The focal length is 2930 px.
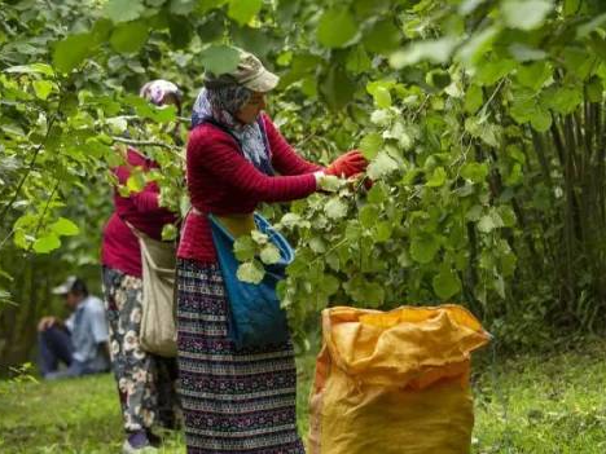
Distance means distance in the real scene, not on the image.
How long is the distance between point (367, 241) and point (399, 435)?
0.78 m

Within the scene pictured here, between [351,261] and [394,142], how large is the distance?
1.24 m

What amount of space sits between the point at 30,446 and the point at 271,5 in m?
4.32

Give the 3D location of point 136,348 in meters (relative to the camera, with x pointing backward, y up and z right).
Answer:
(-13.79, -0.57, -0.78)

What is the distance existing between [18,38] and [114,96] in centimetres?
64

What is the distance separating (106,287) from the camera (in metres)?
14.1

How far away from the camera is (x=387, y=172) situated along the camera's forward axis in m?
8.38

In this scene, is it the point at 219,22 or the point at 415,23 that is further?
the point at 415,23

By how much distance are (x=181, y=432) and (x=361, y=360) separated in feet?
19.0

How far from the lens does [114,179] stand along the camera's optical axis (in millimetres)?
11142

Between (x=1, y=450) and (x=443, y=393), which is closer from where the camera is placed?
(x=443, y=393)

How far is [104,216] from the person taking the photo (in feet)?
88.1

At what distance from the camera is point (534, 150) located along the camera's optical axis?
1578 centimetres

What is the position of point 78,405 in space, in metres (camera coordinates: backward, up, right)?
(-20.81, -1.27, -1.59)

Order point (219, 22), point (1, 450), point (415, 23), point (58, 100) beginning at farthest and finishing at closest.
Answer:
1. point (1, 450)
2. point (58, 100)
3. point (415, 23)
4. point (219, 22)

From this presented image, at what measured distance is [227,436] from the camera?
387 inches

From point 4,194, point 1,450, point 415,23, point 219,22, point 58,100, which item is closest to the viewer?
point 219,22

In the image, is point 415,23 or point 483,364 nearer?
point 415,23

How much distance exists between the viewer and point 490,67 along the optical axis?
647 centimetres

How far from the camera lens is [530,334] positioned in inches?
605

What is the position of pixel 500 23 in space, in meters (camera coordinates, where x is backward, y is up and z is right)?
(-4.87, 0.34, 0.33)

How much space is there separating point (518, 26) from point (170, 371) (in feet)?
32.9

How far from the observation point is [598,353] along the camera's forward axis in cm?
1435
